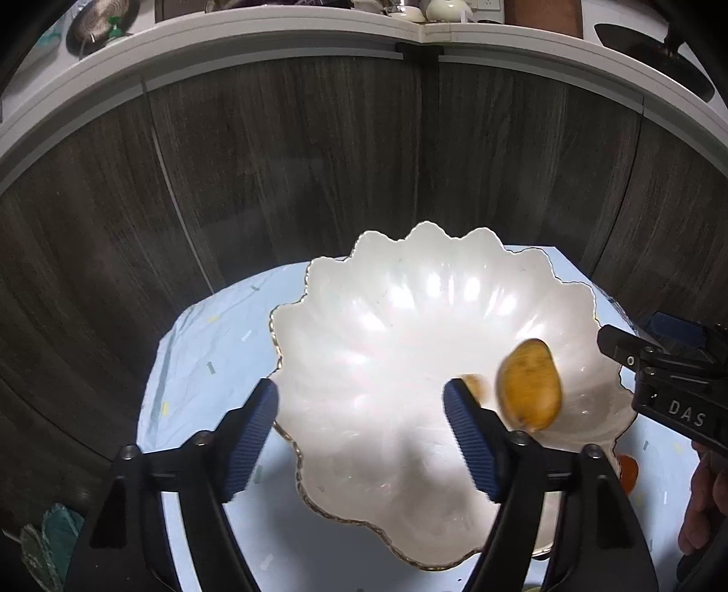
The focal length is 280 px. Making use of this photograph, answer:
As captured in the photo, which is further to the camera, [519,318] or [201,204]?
[201,204]

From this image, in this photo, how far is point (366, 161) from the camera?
42.0 centimetres

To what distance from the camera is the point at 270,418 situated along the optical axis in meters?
0.10

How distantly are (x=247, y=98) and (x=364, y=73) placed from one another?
0.19 metres

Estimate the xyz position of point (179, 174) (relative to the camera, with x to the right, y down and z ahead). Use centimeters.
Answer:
(-20.6, -15.3, 24.2)

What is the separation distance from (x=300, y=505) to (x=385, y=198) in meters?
0.49

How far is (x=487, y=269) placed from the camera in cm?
26.2

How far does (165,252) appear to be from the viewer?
0.28 m

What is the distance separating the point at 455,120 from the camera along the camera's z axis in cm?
38.4

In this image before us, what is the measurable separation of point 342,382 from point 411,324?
0.09 metres

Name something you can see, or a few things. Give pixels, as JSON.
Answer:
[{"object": "small round brownish fruit", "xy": [473, 384]}]

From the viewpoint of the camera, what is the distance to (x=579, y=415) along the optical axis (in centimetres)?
16.1

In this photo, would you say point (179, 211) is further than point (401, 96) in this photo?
No

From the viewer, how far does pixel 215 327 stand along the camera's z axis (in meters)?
0.27

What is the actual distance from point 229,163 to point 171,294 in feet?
0.61

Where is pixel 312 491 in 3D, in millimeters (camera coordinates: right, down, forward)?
(-23, 88, 113)

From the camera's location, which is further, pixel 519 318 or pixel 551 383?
pixel 519 318

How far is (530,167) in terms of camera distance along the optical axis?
334 millimetres
